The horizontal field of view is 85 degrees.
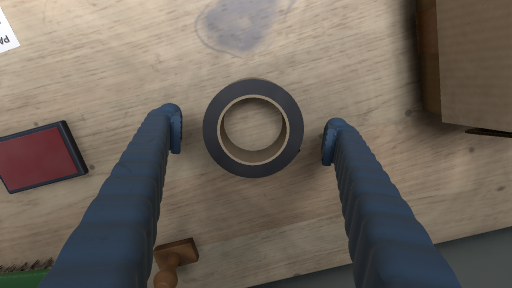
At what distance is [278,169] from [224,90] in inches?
4.34

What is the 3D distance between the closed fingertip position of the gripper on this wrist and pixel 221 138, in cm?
4.1

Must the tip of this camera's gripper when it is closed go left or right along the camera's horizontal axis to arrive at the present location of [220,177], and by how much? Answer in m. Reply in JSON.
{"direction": "left", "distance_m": 0.046}

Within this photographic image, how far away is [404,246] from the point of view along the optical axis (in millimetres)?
94

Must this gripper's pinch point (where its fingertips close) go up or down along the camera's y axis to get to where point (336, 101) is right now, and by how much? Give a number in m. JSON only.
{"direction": "up", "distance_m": 0.042}

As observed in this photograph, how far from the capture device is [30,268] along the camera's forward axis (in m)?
0.394

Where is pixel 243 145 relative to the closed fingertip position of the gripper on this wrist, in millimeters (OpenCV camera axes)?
(-13, 14, 66)

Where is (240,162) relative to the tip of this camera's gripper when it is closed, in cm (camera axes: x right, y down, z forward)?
(-1.5, 3.4, 2.2)

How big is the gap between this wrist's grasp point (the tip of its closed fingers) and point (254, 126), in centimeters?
6.0

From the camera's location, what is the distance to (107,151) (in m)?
0.368

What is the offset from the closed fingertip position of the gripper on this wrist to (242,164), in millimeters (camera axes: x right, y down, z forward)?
(-13, 36, 23)

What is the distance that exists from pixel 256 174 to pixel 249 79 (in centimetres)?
11.0

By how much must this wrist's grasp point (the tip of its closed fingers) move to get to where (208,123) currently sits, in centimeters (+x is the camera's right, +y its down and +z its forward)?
(-5.0, -1.1, 0.9)

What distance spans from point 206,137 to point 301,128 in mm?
108

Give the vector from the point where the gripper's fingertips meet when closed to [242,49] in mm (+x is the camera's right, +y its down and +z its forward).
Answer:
(-13, -102, 33)

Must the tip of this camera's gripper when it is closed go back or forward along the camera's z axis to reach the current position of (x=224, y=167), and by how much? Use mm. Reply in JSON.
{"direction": "forward", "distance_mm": 23}

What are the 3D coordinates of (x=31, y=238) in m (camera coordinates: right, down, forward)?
(-0.325, 0.137, 0.402)

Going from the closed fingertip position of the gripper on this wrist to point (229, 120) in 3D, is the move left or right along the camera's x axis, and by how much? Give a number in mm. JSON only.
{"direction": "left", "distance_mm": 31}

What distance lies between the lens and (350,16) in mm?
328

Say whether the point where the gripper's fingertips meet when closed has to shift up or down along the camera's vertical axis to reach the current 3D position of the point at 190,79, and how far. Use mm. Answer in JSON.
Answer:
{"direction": "up", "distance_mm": 68}
